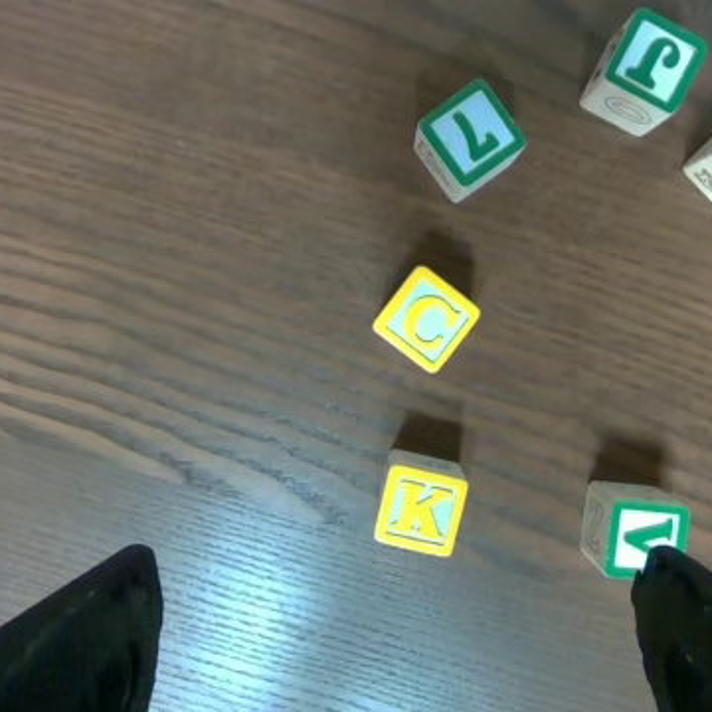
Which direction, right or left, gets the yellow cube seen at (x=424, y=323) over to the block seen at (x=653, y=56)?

Right

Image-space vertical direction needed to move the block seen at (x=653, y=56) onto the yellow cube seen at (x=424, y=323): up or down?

Down

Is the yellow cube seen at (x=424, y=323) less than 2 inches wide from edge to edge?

Yes

